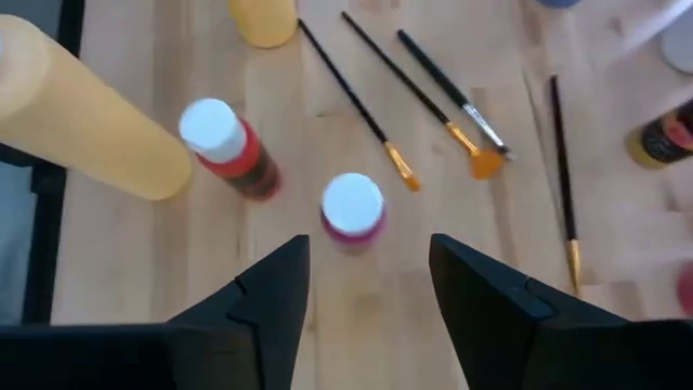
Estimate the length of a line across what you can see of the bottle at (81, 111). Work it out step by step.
Physical size ≈ 4.5 cm
Edges: (45, 158), (104, 84)
Size in pixels = √((104 - 45)² + (158 - 84)²) = 95 px
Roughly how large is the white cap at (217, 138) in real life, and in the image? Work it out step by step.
Physical size ≈ 3.2 cm
Edges: (190, 104), (234, 158)
Size in pixels = √((234 - 190)² + (158 - 104)²) = 70 px
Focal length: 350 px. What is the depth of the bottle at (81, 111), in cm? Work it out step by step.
Depth = focal length · physical size / size in pixels = 350 · 4.5 / 95 = 16.6 cm
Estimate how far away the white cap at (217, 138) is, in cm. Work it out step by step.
Depth = focal length · physical size / size in pixels = 350 · 3.2 / 70 = 16.0 cm
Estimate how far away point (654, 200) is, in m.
0.250
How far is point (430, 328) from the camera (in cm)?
23.5
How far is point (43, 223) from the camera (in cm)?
26.0
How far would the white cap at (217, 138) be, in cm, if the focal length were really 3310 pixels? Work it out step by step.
Depth = focal length · physical size / size in pixels = 3310 · 3.2 / 70 = 151.3 cm
